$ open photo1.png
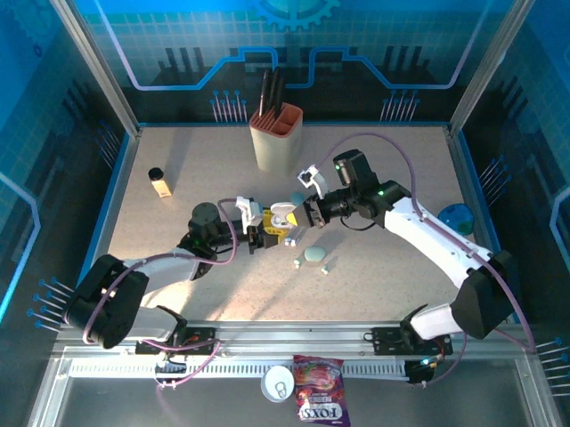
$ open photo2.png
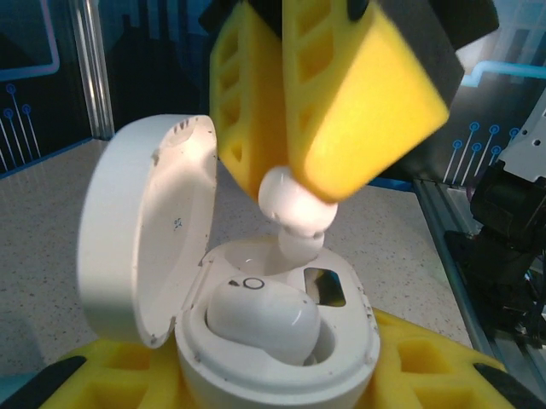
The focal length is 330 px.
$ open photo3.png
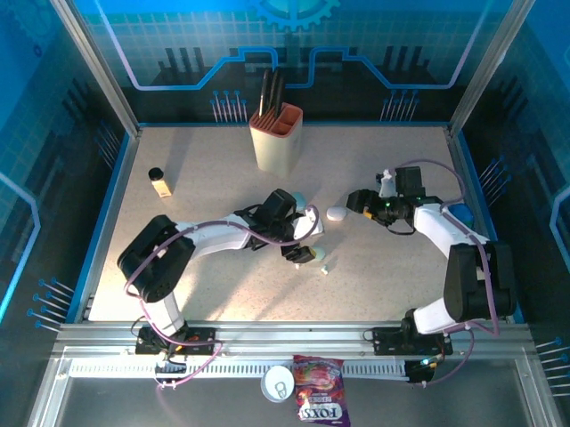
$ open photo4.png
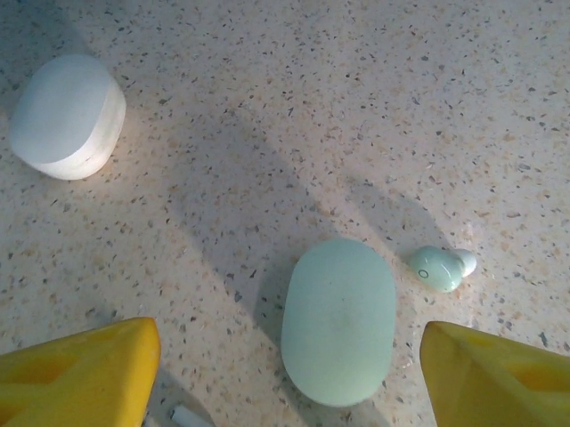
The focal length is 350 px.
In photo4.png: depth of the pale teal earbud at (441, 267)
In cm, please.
Estimated at 14.0 centimeters.
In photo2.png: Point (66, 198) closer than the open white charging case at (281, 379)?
no
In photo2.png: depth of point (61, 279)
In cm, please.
36.4 centimeters from the camera.
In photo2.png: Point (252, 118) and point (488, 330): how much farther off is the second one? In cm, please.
About 26.5 centimeters.
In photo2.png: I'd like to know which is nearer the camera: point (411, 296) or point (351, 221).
Point (411, 296), it seems.
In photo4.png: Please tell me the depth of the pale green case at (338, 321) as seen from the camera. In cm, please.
Looks like 12.2 centimeters.
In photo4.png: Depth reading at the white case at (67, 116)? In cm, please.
The depth is 15.3 centimeters.
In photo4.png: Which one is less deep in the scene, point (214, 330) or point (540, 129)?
That would be point (214, 330).
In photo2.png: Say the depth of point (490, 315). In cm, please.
It's about 36.4 centimeters away.
